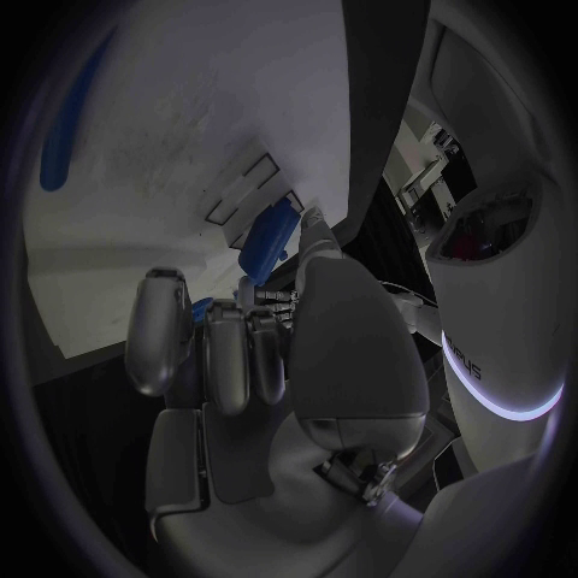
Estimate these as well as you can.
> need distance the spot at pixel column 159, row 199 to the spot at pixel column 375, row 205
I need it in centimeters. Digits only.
141.0
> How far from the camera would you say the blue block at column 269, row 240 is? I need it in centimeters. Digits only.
12.6
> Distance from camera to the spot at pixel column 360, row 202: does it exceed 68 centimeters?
no
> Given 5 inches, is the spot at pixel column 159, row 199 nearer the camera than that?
yes
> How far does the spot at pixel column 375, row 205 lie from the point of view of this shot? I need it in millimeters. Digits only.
1124
